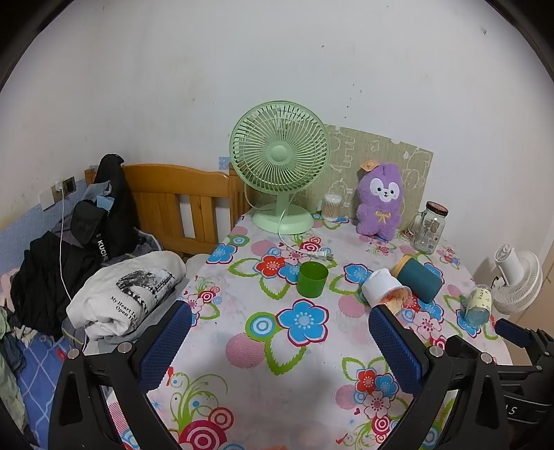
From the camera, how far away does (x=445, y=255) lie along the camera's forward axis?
0.512 m

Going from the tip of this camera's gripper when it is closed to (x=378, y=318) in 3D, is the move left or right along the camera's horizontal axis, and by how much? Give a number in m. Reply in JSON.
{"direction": "right", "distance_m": 0.052}

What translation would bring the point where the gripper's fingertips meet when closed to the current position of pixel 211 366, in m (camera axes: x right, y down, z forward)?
(-0.090, 0.132, 0.108)

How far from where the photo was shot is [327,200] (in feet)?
2.000

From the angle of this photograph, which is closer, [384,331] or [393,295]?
[384,331]

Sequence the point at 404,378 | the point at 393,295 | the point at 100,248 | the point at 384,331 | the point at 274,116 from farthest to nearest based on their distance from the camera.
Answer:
1. the point at 100,248
2. the point at 274,116
3. the point at 393,295
4. the point at 384,331
5. the point at 404,378

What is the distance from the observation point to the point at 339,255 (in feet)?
1.578

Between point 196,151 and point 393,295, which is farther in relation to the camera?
point 196,151

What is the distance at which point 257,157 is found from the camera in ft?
1.375

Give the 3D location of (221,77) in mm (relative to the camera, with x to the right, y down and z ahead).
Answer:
(-179, -517, 502)

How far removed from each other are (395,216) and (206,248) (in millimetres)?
686

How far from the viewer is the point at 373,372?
238 millimetres

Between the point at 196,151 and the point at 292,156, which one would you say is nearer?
the point at 292,156

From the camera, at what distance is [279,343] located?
0.930 feet

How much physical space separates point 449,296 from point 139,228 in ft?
3.787

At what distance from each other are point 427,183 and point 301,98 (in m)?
0.473

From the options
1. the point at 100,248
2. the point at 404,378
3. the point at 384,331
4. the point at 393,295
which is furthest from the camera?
the point at 100,248

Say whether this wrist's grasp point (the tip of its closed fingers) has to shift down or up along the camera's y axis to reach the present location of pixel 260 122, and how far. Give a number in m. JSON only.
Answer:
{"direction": "up", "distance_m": 0.279}

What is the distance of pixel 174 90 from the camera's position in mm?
536

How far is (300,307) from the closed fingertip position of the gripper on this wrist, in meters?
0.229

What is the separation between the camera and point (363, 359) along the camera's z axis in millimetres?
258

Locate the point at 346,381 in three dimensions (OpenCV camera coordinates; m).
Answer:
(0.091, 0.187, 0.230)

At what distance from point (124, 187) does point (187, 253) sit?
39.5 cm

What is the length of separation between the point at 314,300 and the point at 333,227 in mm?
295

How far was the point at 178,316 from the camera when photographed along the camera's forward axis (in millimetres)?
92

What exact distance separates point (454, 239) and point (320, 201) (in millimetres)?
545

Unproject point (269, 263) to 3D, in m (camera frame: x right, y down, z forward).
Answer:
(-0.020, 0.045, 0.442)
